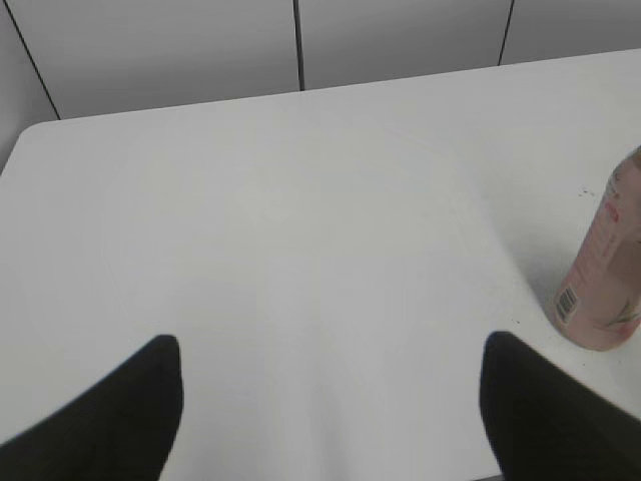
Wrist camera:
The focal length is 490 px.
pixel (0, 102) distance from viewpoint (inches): 23
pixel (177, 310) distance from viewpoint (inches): 16
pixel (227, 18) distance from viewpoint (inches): 26
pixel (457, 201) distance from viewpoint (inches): 19
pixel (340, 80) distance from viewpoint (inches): 29
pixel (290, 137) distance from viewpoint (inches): 23
